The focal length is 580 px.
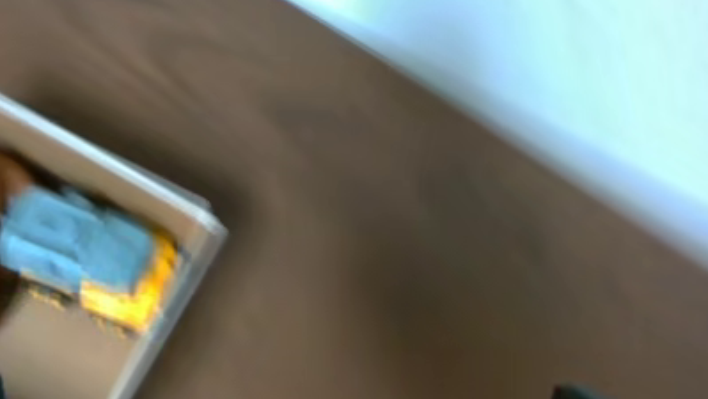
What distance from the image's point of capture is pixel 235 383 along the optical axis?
0.370 meters

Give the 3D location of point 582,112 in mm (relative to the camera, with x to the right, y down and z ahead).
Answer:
(188, -72, 513)

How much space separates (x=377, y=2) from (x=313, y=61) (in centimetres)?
6.8

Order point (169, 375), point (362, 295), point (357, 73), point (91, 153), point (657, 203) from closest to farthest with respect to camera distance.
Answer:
point (91, 153) < point (169, 375) < point (362, 295) < point (357, 73) < point (657, 203)

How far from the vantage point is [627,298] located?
490mm

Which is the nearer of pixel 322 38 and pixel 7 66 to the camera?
pixel 7 66

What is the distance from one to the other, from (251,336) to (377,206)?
139 millimetres

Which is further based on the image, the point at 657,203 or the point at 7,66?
the point at 657,203

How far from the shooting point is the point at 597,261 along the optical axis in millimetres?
494

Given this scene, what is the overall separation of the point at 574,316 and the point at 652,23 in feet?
0.710

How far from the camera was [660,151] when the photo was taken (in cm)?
52.5

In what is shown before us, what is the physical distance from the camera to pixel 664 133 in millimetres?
505

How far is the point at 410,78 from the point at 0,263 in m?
0.348

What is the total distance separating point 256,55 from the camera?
0.464m

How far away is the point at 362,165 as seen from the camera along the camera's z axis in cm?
45.9

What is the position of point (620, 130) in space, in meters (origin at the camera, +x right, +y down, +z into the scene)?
(0.219, -0.058, 0.517)

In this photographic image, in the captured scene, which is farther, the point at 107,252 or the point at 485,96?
the point at 485,96

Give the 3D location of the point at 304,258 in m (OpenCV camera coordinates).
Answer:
(-0.037, 0.042, 0.416)

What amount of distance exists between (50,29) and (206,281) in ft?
0.755

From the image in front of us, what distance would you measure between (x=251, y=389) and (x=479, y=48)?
320 mm

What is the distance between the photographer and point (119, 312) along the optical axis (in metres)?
0.315

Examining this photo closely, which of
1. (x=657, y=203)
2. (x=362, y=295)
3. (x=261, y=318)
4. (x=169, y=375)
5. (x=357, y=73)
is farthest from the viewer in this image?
(x=657, y=203)

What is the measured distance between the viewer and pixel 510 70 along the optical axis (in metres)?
0.496
